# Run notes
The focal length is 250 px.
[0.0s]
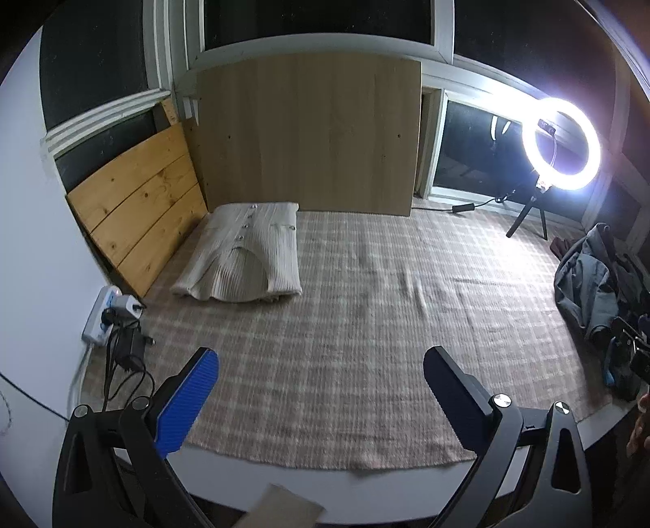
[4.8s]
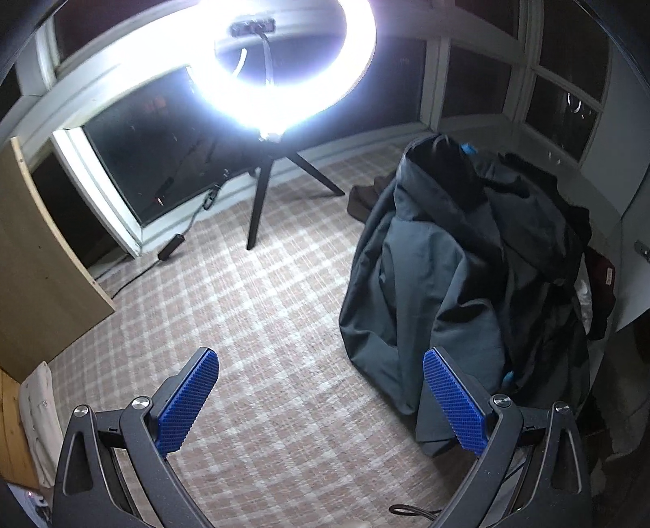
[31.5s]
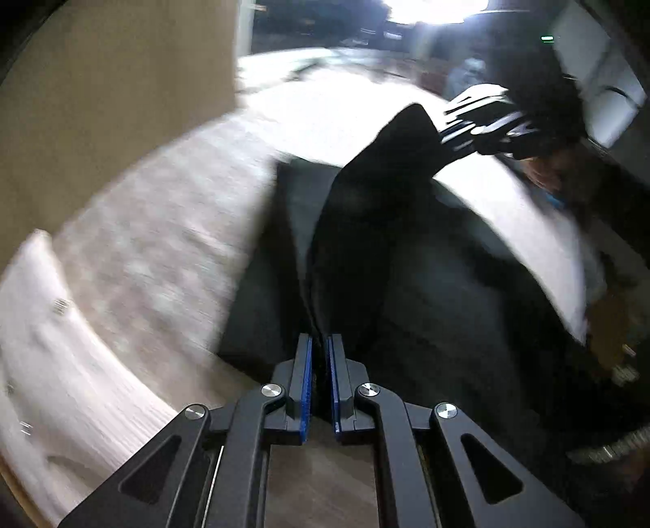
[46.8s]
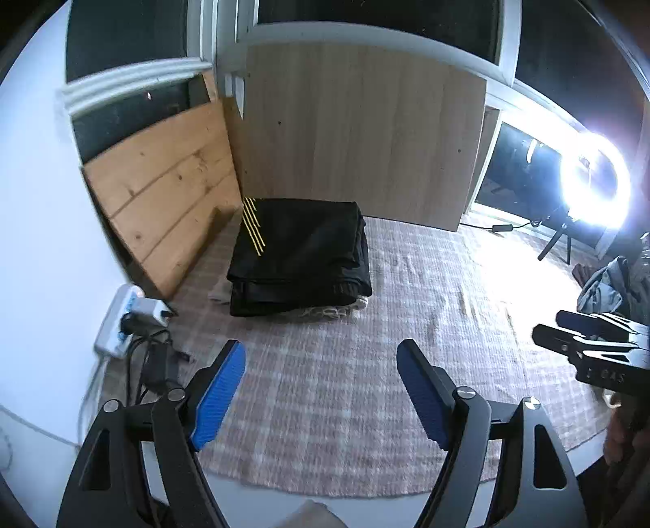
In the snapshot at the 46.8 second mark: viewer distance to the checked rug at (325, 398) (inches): 12
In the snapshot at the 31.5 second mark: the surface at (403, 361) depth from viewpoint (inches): 6
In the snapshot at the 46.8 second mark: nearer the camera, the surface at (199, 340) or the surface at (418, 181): surface at (199, 340)
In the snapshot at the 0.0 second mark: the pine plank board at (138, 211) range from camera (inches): 16
